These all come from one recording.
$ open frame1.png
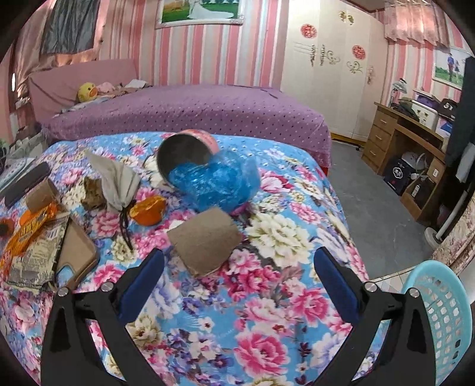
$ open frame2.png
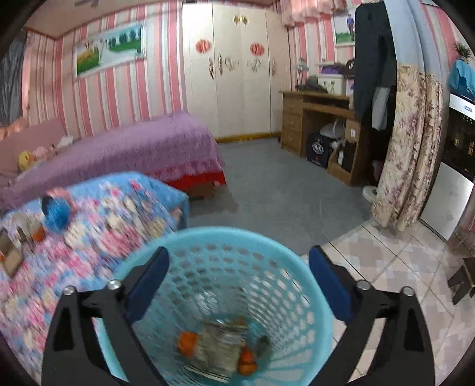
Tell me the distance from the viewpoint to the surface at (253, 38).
Approximately 184.9 centimeters.
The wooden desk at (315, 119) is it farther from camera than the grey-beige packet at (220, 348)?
yes
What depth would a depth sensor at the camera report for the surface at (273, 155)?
I'd say 200.4 centimeters.
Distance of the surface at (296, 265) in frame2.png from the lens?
19.6 centimeters, roughly.
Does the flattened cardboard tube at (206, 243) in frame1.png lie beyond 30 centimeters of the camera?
no
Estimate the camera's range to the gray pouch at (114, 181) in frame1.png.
That's 17.5 centimeters.
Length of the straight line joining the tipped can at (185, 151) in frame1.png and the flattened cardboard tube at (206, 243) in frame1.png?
~11.5 centimeters
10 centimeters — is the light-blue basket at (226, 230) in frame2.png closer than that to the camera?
no
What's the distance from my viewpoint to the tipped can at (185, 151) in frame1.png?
About 20.5 centimeters.
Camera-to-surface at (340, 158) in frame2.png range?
Maybe 142.1 centimeters.
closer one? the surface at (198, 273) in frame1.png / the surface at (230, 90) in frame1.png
The surface at (198, 273) in frame1.png.
